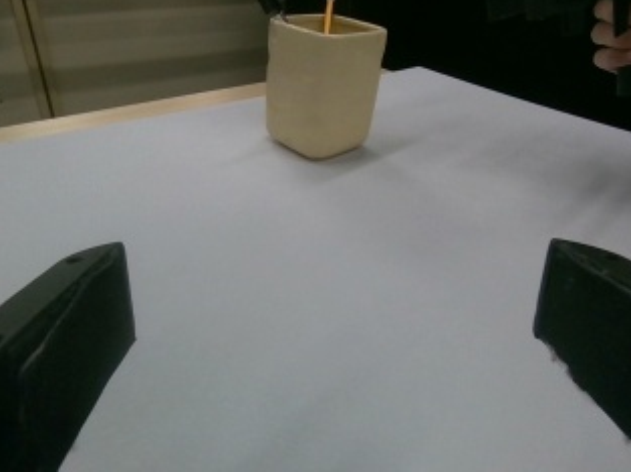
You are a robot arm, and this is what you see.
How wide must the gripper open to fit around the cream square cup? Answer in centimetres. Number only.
10.0
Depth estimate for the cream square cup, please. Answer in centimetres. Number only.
35.0
